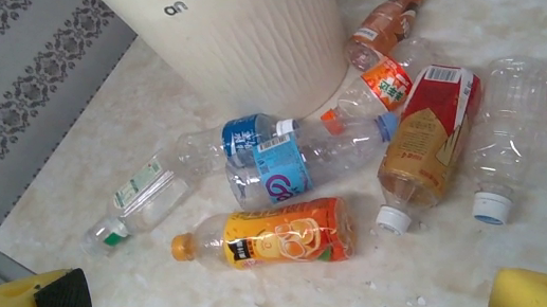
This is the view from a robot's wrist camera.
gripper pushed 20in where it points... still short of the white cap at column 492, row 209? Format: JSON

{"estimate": false}

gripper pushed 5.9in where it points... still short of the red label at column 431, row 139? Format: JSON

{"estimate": true}

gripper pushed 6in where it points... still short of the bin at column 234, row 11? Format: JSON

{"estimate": true}

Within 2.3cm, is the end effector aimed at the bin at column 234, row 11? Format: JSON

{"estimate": false}

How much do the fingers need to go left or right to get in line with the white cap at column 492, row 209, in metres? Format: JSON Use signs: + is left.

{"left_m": -0.183}

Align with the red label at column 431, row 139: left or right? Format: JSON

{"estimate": "right"}

